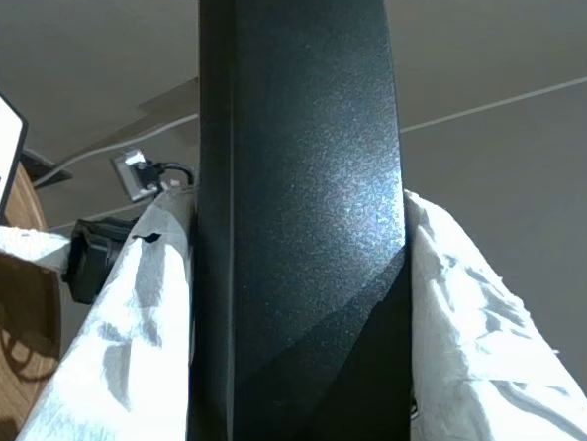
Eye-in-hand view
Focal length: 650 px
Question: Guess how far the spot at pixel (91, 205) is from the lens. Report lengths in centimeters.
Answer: 127 cm.

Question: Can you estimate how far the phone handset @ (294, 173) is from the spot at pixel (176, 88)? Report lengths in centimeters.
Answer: 82 cm.

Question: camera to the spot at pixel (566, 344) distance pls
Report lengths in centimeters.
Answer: 91 cm.

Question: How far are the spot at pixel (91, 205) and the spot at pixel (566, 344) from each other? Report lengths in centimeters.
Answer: 88 cm.

